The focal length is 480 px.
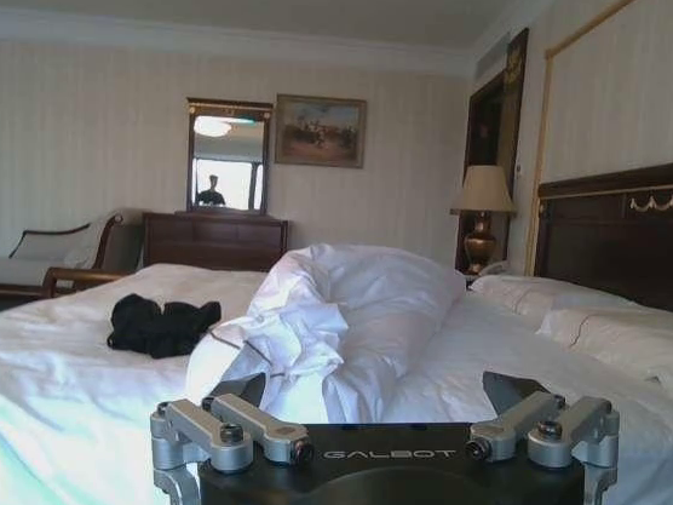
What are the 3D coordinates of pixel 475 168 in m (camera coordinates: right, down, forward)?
(0.903, -0.542, 3.111)

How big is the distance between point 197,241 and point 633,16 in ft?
10.33

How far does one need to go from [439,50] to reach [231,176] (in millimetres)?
2175

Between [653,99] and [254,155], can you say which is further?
[254,155]

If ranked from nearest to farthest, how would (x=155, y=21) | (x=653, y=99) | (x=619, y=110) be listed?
(x=653, y=99), (x=619, y=110), (x=155, y=21)

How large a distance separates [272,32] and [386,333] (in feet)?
12.42

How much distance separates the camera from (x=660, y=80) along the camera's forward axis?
1.87 m

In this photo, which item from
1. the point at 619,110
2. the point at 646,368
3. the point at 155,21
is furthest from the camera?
the point at 155,21

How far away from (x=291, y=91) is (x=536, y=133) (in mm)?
2240

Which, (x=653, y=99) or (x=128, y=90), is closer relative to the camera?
(x=653, y=99)

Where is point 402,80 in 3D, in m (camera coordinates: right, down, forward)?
(0.593, -1.538, 4.328)

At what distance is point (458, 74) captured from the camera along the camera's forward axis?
434.3 cm

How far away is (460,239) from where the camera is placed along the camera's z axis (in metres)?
4.34

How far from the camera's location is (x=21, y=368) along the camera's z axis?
0.87 meters

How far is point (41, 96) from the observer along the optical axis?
165.62 inches

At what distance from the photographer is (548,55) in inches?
110.92

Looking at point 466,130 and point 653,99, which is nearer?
point 653,99

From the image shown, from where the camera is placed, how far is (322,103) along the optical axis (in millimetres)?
4304

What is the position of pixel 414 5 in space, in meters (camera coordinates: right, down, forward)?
(0.569, -1.792, 3.516)

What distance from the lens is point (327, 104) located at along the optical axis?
430.6 centimetres

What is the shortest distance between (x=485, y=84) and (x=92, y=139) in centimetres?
339.8

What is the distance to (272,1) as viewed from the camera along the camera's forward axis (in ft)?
11.90

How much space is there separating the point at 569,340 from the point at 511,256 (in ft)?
5.90
